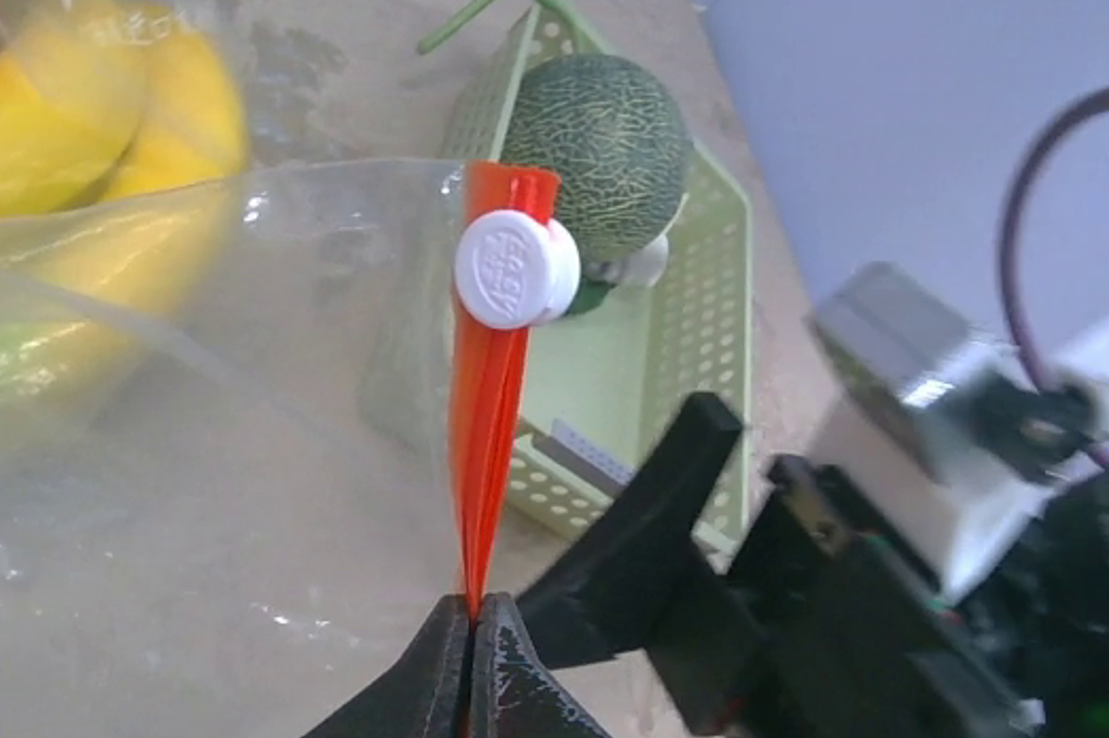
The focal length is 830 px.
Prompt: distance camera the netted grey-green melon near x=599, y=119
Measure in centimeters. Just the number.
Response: 42.6

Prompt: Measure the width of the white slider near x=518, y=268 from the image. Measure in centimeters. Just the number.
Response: 1.8

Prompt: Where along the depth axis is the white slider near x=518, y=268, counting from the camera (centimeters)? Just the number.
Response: 11.6

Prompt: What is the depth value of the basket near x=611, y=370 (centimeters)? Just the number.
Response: 54.4

